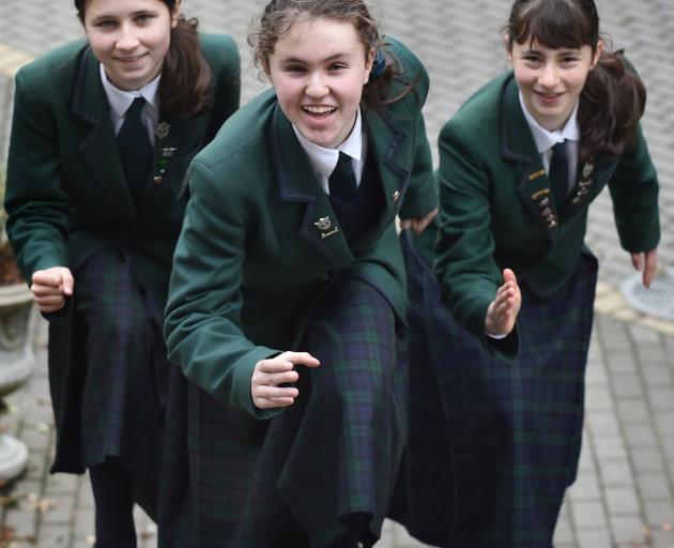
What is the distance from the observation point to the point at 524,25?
327 inches

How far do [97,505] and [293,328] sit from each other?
1198 millimetres

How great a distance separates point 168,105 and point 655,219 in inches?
73.7

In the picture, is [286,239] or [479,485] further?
[479,485]

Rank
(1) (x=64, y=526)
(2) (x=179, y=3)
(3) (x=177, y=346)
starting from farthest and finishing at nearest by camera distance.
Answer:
1. (1) (x=64, y=526)
2. (2) (x=179, y=3)
3. (3) (x=177, y=346)

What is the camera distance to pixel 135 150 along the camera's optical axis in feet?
28.3

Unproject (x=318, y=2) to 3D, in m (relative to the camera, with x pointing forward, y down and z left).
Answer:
(7.03, -0.66, 0.05)

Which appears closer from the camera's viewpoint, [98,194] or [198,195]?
[198,195]

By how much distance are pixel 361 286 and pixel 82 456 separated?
1222 mm

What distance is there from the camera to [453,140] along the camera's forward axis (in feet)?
28.4

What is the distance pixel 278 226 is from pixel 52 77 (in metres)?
1.31

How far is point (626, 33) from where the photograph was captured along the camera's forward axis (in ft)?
59.1

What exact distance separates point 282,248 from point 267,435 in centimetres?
73

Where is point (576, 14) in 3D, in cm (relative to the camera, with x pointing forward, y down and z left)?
(823, -74, -69)

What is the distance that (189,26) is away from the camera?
344 inches

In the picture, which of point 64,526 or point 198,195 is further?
point 64,526

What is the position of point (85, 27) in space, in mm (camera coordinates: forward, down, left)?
(8372, -719, 735)

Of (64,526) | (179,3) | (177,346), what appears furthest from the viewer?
(64,526)

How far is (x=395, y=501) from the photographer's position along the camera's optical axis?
31.0 ft

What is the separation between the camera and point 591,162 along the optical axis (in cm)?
870

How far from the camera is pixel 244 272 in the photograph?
773 cm

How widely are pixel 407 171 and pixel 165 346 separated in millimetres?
1282

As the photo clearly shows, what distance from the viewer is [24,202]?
8660 millimetres
